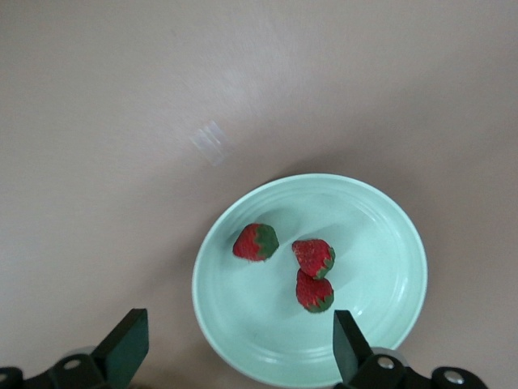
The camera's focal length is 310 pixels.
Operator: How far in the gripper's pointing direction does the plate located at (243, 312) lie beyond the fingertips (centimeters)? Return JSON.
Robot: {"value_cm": 11.4}
